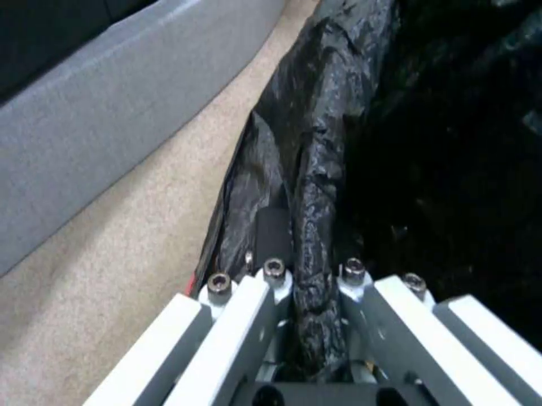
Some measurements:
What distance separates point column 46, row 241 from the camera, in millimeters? 445 millimeters, roughly.
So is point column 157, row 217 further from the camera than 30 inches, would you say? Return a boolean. False
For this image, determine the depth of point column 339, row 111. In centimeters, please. It's roughly 11.0 centimeters from the lens.
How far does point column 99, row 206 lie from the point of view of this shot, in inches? Depth: 19.0 inches.
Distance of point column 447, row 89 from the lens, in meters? That's 0.174 meters.
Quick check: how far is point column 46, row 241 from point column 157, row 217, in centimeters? About 17.4 centimeters.
